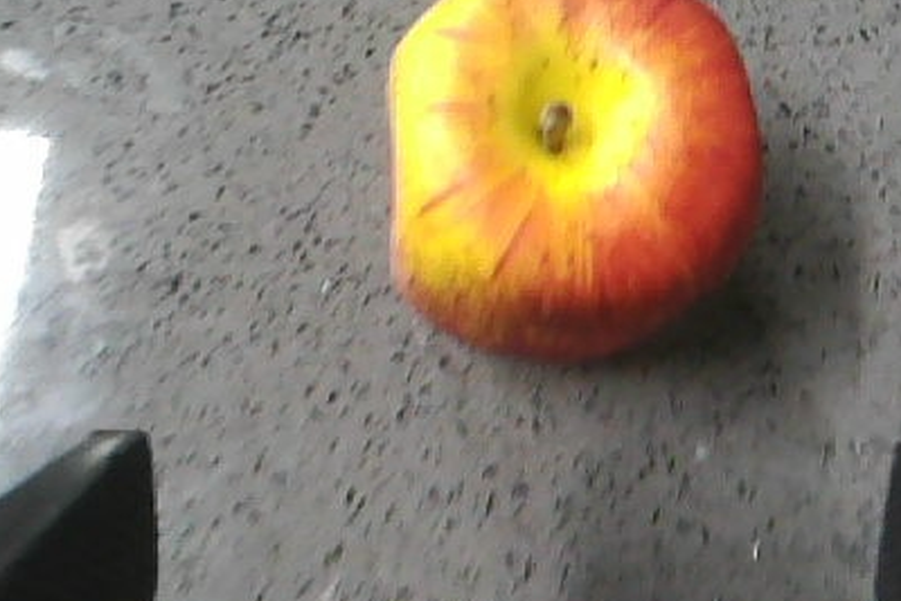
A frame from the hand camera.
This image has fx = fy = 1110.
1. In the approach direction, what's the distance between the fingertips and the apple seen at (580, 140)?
Approx. 3.1 inches.
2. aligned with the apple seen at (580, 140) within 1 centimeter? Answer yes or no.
no
